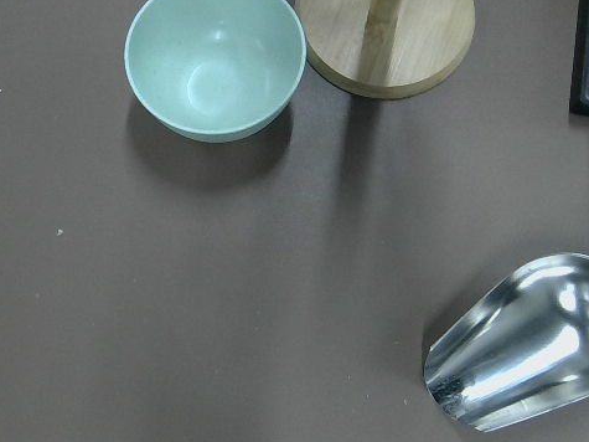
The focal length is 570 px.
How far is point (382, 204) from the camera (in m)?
0.455
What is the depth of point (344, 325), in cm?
43.5
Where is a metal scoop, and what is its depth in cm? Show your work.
Position in the image: (554, 334)
Edges: (519, 268), (568, 402)
Apparent size = √((568 - 519)² + (402 - 268)²) = 143 px
Physical size ≈ 9.6 cm
Depth = focal length × physical size / apparent size = 570 × 9.6 / 143 = 38.3 cm
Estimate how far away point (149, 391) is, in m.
0.428
